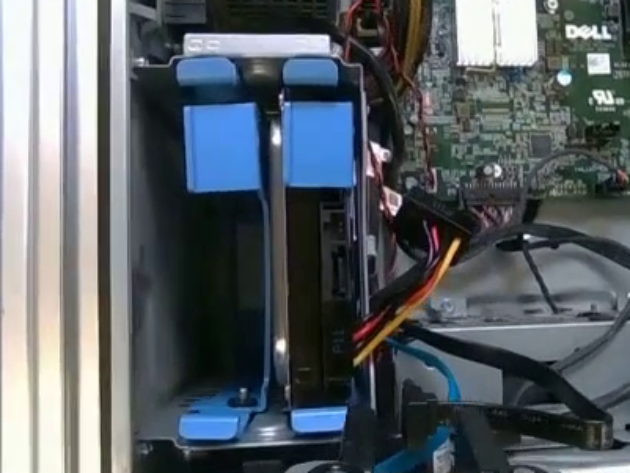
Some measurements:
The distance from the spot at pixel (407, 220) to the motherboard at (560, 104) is seven inches.
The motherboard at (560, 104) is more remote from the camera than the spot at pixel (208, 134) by five inches.
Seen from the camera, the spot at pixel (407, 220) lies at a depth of seven inches.
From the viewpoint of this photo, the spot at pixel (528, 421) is seven inches away.
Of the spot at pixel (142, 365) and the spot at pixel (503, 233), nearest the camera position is the spot at pixel (142, 365).
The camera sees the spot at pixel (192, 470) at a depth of seven inches.
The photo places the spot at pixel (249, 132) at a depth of seven inches.
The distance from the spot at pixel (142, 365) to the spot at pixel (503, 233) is eight inches.
